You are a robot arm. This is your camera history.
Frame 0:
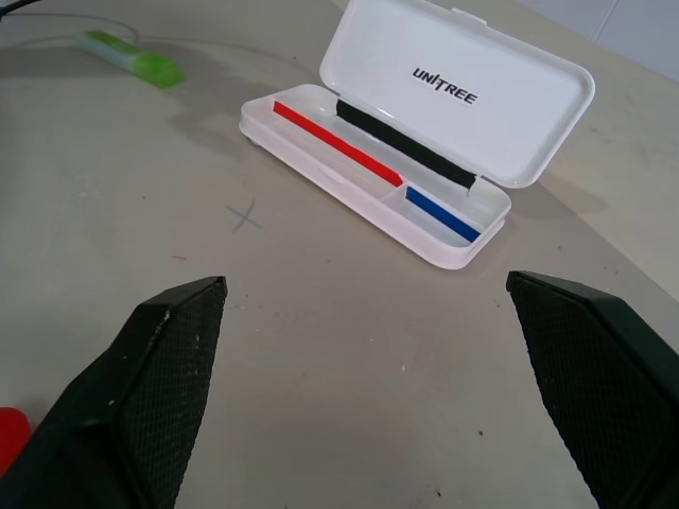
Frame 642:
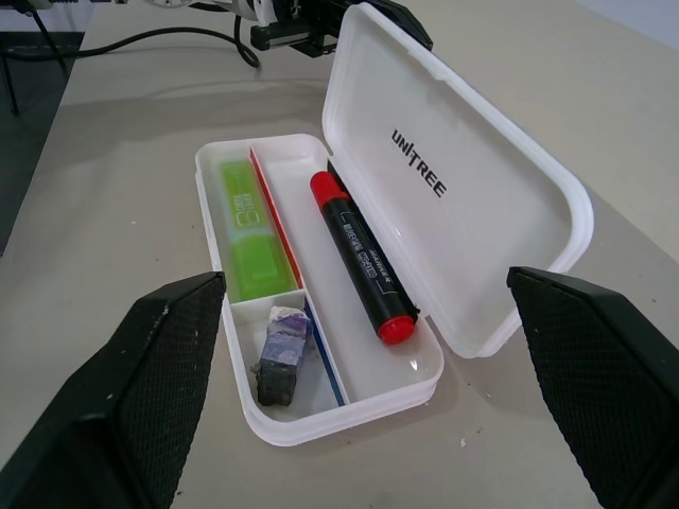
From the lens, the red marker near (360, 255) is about 21.9 centimeters away.
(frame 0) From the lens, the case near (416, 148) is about 30.0 centimeters away.
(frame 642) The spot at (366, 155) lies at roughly 25.1 centimeters from the camera.
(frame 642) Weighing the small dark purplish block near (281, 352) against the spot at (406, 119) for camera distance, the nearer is the small dark purplish block near (281, 352).
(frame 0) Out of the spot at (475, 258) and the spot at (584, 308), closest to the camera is the spot at (584, 308).
